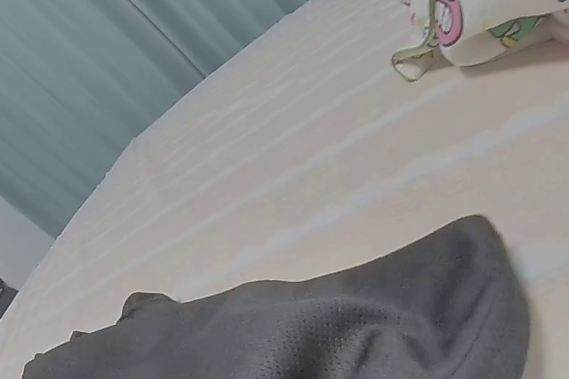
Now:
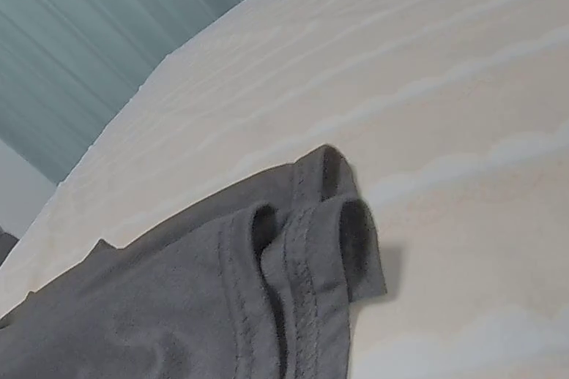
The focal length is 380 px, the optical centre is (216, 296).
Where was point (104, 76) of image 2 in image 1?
[89, 147]
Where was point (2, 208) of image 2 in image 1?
[5, 266]
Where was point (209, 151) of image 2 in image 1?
[66, 312]
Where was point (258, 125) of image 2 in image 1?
[84, 302]
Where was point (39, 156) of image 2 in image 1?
[38, 215]
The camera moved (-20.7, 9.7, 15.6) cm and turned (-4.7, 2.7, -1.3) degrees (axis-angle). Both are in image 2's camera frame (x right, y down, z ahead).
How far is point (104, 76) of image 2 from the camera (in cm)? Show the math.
Match in image 1: (89, 147)
Lens distortion: too large to triangulate
Depth ≈ 166.7 cm
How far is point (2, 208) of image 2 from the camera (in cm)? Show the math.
Match in image 1: (5, 266)
Lens distortion: too large to triangulate
Depth ≈ 202.0 cm
